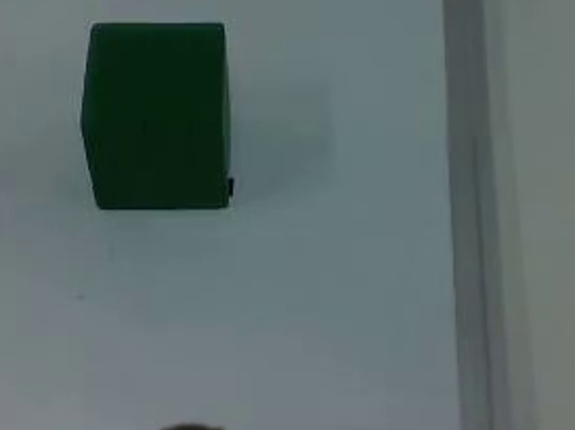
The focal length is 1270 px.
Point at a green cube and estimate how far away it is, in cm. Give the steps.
Location: (156, 112)
Opposite edges: (156, 24), (156, 208)
Size in pixels = 208 - 24 = 184 px
Physical size ≈ 6.7 cm
Depth = focal length * physical size / size in pixels = 1270 * 6.7 / 184 = 46.2 cm
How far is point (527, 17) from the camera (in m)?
0.530
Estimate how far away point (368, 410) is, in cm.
41.5
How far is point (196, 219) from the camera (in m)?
0.466
